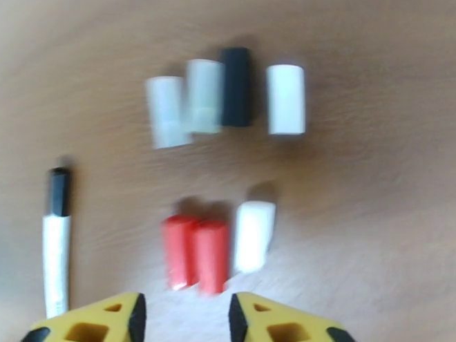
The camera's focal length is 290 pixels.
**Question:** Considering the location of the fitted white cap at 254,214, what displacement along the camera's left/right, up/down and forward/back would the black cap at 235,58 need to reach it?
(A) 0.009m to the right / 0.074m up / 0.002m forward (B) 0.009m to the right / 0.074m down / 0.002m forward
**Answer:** (B)

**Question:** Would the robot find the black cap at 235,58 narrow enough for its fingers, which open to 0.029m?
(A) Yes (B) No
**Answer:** (A)

